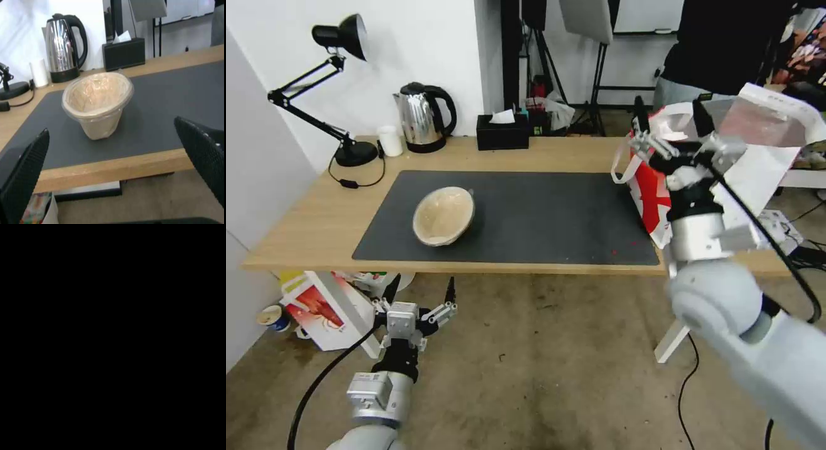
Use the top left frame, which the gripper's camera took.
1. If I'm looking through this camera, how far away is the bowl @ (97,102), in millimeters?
~377 mm
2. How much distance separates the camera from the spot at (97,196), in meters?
~1.176 m
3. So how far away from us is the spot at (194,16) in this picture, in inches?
~99.3 in
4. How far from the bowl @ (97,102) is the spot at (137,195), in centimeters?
~95.5 cm
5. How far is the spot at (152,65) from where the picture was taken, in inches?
~28.2 in
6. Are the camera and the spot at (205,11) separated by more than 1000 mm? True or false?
true
